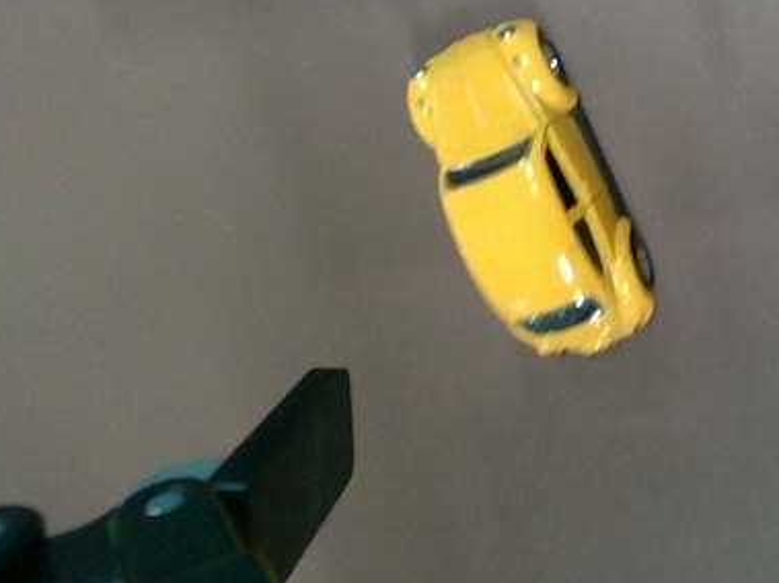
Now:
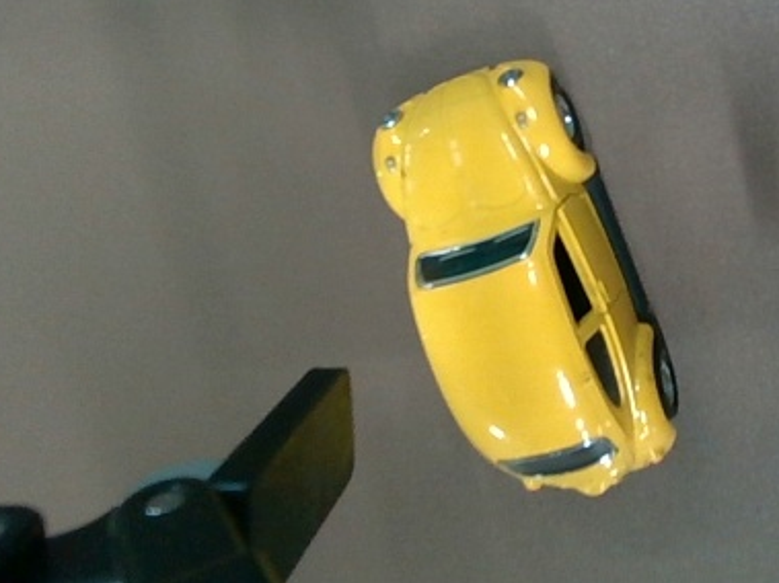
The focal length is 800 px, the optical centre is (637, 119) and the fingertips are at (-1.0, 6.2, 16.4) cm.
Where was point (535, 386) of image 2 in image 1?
[536, 260]
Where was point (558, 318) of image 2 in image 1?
[551, 206]
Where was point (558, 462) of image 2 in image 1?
[558, 320]
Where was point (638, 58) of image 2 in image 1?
[605, 12]
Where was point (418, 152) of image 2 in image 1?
[441, 94]
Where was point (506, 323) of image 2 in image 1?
[511, 212]
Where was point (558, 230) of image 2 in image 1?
[548, 143]
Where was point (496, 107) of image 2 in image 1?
[497, 56]
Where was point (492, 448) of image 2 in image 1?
[508, 312]
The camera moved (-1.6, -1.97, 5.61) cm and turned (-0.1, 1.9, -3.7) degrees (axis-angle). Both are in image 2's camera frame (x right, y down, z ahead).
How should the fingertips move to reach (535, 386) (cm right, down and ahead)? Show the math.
Match in image 1: (536, 260)
Lens distortion: small
Without the rotation = (536, 260) rotated by (0.1, -1.9, 3.7) degrees = (500, 252)
Parallax in y = 252 − 386 = -134 px
Pixels from centre = 252 − 119 = 133 px
Depth = (focal length × move down − pixels from centre × move ahead) / parallax = (800 × (-1.97) − 133 × 5.61) / (-134) = (-1576 − 746.13) / (-134) = -2322.13 / (-134) = 17.3 cm
Right of the camera = (x − centre x) × depth / focal length = (535 − 637) × 17.3 / 800 = -2.2 cm
Down from the camera = (y − centre y) × depth / focal length = (386 − 119) × 17.3 / 800 = 5.8 cm
From the fingertips = (right, down, depth) − fingertips = (-2.2, 5.8, 17.3) − (-1.0, 6.2, 16.4) = (-1.2, -0.4, 0.9) cm
Would the fingertips close on that exact spot? maybe
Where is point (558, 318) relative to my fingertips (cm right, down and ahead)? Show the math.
Match in image 1: (551, 206)
Lens distortion: small
Without the rotation = (551, 206) rotated by (0.1, -1.9, 3.7) degrees = (519, 198)
Parallax in y = 198 − 318 = -120 px
Pixels from centre = 198 − 119 = 79 px
Depth = (focal length × move down − pixels from centre × move ahead) / parallax = (800 × (-1.97) − 79 × 5.61) / (-120) = (-1576 − 443.19) / (-120) = -2019.19 / (-120) = 16.8 cm
Right of the camera = (x − centre x) × depth / focal length = (558 − 637) × 16.8 / 800 = -1.7 cm
Down from the camera = (y − centre y) × depth / focal length = (318 − 119) × 16.8 / 800 = 4.2 cm
From the fingertips = (right, down, depth) − fingertips = (-1.7, 4.2, 16.8) − (-1.0, 6.2, 16.4) = (-0.7, -2.0, 0.4) cm
Would the fingertips close on that exact spot? no
